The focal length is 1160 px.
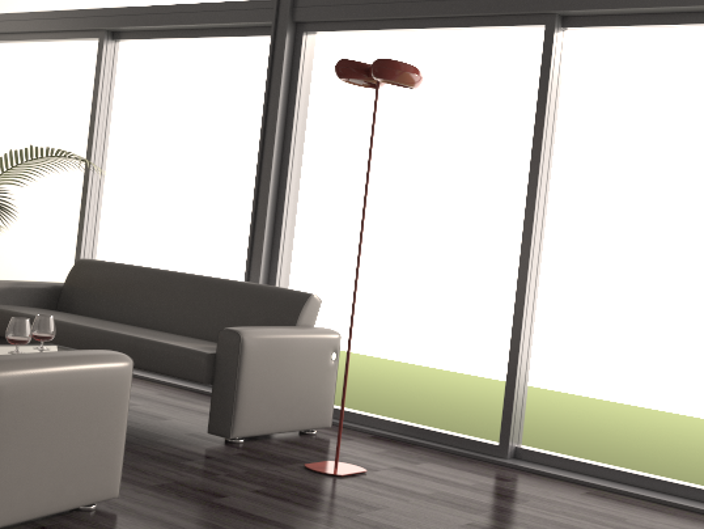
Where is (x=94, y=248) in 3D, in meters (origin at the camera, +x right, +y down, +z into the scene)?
(-1.74, -0.11, 7.74)

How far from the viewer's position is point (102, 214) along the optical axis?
32.8ft

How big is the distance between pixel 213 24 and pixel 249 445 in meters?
2.81

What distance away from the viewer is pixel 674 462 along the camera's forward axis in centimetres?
652

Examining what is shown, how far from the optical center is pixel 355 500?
460cm

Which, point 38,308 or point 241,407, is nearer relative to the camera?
point 241,407

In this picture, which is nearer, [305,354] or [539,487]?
[539,487]

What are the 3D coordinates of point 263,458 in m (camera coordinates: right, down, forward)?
(-0.40, 0.86, 5.18)

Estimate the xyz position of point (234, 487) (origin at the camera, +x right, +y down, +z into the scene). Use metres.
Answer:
(-0.46, 0.87, 4.54)

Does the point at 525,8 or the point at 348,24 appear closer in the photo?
the point at 525,8

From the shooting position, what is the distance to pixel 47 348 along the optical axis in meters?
5.27

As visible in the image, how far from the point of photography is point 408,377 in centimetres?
896

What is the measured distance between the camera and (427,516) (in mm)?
4496

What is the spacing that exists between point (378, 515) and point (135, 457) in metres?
1.10

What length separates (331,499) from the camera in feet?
15.0

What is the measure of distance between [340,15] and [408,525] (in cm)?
319

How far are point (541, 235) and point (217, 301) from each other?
5.68ft

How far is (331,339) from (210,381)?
0.78 meters

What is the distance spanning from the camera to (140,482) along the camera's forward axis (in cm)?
442

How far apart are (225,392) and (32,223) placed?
457 cm

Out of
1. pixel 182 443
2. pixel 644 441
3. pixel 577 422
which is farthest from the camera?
pixel 577 422

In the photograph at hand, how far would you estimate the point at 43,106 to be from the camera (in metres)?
9.32

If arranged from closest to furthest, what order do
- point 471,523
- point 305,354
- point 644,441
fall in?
point 471,523
point 305,354
point 644,441
